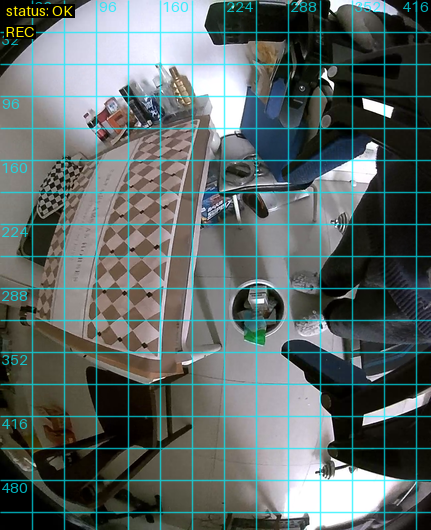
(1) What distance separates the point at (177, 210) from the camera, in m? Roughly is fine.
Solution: 0.50 m.
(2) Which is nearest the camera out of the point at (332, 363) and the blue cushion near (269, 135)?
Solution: The point at (332, 363).
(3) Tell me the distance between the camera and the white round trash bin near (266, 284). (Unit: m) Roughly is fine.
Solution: 0.85 m.
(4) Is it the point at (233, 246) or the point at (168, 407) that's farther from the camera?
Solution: The point at (233, 246).
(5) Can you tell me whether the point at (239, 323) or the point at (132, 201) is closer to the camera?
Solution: The point at (132, 201).
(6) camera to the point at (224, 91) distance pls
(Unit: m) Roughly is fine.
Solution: 0.71 m.
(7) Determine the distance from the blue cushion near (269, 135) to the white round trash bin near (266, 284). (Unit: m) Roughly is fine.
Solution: 0.63 m.
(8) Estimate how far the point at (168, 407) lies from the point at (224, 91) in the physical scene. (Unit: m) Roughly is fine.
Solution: 1.55 m.
